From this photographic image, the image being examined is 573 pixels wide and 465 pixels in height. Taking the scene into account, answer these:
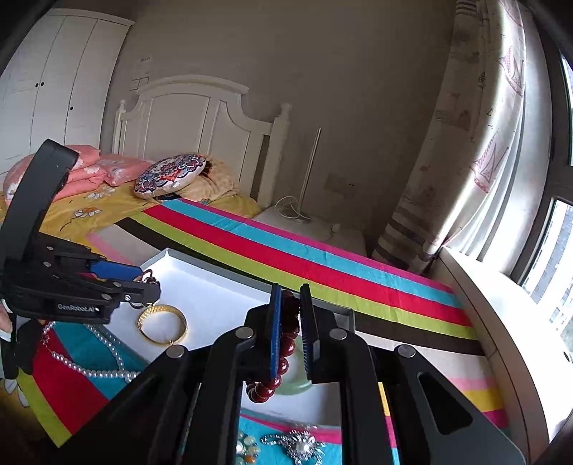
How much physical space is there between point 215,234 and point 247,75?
1077 mm

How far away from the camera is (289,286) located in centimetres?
35.9

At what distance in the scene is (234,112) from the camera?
1075 mm

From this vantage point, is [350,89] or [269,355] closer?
[269,355]

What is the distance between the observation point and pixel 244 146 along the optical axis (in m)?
1.133

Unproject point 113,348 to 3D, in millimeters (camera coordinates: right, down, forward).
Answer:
(-190, 121, 161)

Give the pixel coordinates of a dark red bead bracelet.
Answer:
(282, 353)

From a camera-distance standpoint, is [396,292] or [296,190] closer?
[396,292]

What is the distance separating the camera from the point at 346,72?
88.5cm

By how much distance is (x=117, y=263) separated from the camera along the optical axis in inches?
6.76

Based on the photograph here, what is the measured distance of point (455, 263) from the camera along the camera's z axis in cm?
49.8

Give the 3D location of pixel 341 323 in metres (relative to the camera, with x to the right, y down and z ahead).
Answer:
(0.073, 0.120, 0.283)

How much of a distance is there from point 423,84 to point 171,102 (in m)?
1.522

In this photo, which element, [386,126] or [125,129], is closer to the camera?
[386,126]

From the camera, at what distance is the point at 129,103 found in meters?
1.247

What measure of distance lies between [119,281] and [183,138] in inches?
53.35

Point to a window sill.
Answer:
(501, 322)

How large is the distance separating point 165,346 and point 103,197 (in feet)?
3.484

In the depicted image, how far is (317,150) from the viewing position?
3.522 ft
